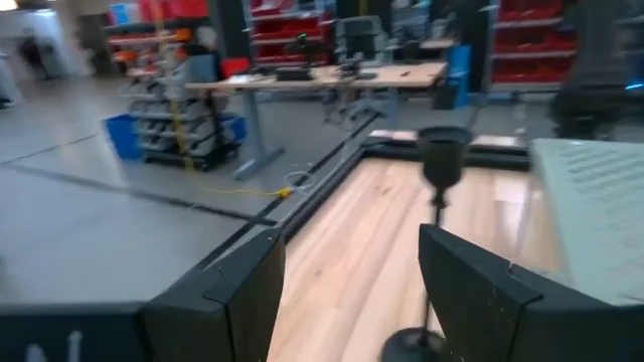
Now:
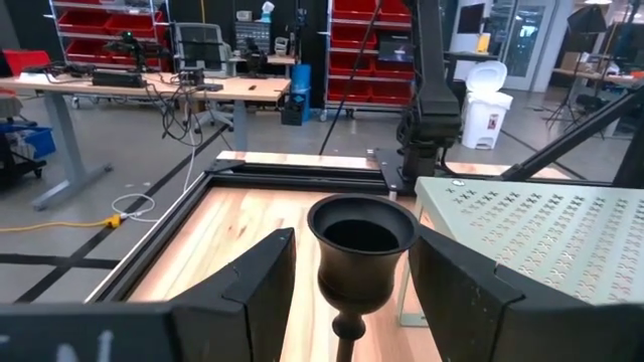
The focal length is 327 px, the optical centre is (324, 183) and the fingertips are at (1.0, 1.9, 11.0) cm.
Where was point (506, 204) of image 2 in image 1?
[624, 163]
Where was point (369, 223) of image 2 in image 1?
[451, 141]
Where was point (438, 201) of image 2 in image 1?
[548, 161]
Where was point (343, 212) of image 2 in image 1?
[437, 135]
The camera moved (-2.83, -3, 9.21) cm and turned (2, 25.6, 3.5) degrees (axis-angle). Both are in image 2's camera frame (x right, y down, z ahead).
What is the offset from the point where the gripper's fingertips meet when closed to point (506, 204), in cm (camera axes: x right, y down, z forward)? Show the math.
In image 1: (624, 163)
Lens distortion: small
With the camera's turn undone = (624, 163) rotated by (-2, -25.6, -3.5) degrees = (422, 168)
Disparity in x = 422 - 506 = -84 px
Pixels from centre = 422 - 324 = 98 px
Depth = (focal length · move right - pixels from centre · move ahead) / disparity = (327 · (-2.83) - 98 · 9.21) / (-84) = (-925.41 - 902.58) / (-84) = -1827.99 / (-84) = 21.8 cm
Right of the camera = (x - centre x) · depth / focal length = (506 - 324) · 21.8 / 327 = 12.1 cm
Down from the camera = (y - centre y) · depth / focal length = (204 - 183) · 21.8 / 327 = 1.4 cm
Offset = (right, down, depth) - fingertips = (12.1, 1.4, 21.8) - (1.0, 1.9, 11.0) = (11.1, -0.5, 10.8) cm
Between the fingers? no
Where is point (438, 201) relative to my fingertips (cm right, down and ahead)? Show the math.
In image 1: (548, 161)
Lens distortion: small
With the camera's turn undone = (548, 161) rotated by (-2, -25.6, -3.5) degrees = (373, 168)
Disparity in x = 373 - 438 = -65 px
Pixels from centre = 373 - 324 = 49 px
Depth = (focal length · move right - pixels from centre · move ahead) / disparity = (327 · (-2.83) - 49 · 9.21) / (-65) = (-925.41 - 451.29) / (-65) = -1376.7 / (-65) = 21.2 cm
Right of the camera = (x - centre x) · depth / focal length = (438 - 324) · 21.2 / 327 = 7.4 cm
Down from the camera = (y - centre y) · depth / focal length = (201 - 183) · 21.2 / 327 = 1.2 cm
Offset = (right, down, depth) - fingertips = (7.4, 1.2, 21.2) - (1.0, 1.9, 11.0) = (6.4, -0.7, 10.2) cm
Between the fingers? no
